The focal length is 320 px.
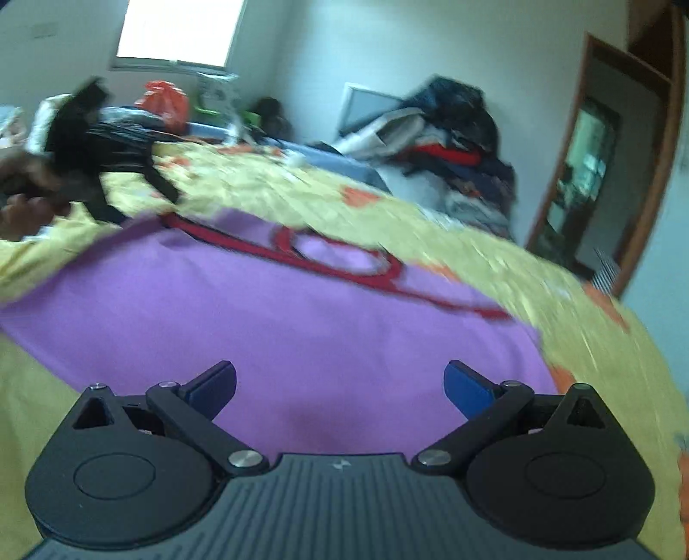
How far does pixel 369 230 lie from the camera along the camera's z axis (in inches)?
20.50

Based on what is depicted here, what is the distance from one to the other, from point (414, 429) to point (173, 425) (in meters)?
0.169

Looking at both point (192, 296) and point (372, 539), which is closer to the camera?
point (372, 539)

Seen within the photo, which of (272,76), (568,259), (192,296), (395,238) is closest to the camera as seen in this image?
(192,296)

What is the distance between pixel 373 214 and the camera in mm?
600

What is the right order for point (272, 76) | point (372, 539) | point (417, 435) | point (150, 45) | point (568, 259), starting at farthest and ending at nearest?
point (568, 259) > point (272, 76) > point (150, 45) > point (417, 435) > point (372, 539)

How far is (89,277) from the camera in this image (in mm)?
236

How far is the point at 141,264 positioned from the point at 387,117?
6.008 feet

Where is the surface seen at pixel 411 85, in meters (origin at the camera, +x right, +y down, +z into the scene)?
(0.548, -1.606, 2.140)

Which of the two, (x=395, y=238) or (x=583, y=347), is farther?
(x=395, y=238)

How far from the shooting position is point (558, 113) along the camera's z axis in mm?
1693

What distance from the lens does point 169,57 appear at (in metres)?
1.683

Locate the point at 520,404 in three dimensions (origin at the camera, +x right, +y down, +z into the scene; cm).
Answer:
(4.9, 3.2, 7.5)

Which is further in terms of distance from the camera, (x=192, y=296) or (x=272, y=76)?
(x=272, y=76)

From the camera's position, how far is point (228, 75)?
2188 millimetres

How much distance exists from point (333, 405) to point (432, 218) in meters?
0.566

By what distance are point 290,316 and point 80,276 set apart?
8.37 inches

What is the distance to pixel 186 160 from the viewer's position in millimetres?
636

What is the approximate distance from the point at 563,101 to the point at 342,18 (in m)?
1.991

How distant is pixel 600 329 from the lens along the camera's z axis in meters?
0.402

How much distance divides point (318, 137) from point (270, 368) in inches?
113.49

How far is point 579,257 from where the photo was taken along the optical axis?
10.453ft

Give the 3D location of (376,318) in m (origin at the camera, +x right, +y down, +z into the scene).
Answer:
(0.031, 0.027, 0.291)
